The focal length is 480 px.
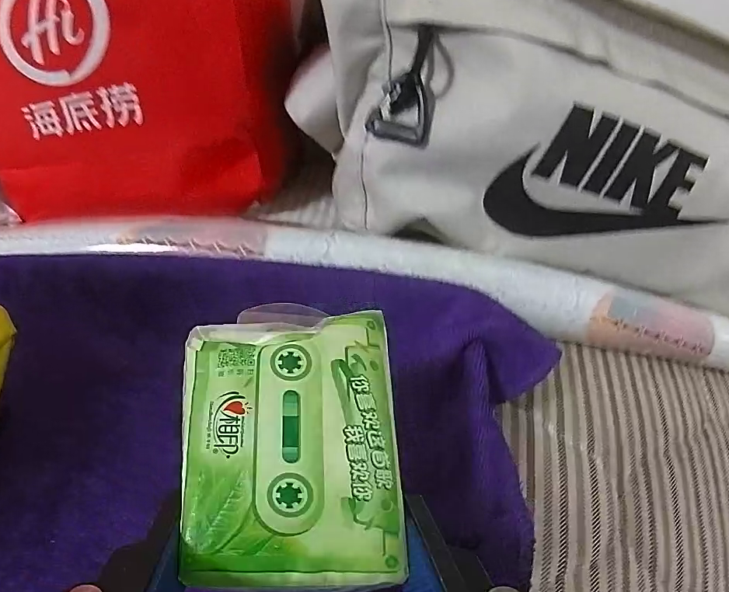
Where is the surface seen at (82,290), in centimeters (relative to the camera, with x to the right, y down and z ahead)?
(-14.7, -0.8, 22.3)

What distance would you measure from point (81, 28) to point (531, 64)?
0.783 feet

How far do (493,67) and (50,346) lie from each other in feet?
0.871

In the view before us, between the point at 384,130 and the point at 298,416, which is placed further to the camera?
the point at 384,130

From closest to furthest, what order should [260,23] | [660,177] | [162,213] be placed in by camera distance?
[660,177] → [260,23] → [162,213]

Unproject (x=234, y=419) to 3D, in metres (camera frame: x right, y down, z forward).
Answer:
(-0.030, 0.028, 0.104)

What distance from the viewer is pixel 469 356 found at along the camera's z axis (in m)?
0.184

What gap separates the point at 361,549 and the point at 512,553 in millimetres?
57

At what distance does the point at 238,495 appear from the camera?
0.094 metres

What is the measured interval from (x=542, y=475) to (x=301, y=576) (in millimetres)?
136

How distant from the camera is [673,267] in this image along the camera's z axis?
22.0 centimetres

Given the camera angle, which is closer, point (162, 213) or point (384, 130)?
point (384, 130)

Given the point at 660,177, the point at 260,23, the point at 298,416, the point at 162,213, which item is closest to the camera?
the point at 298,416

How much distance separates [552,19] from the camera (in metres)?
0.193

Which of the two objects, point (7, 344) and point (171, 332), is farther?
point (171, 332)

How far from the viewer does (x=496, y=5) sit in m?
0.196

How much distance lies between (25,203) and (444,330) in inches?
13.08

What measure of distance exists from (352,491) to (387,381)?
0.030 meters

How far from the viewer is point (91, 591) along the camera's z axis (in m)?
0.061

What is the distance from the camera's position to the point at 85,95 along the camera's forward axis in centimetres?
24.2

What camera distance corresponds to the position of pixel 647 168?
203 millimetres

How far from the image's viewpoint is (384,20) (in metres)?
0.220

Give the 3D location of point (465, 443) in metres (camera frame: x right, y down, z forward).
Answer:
(0.036, 0.050, 0.160)
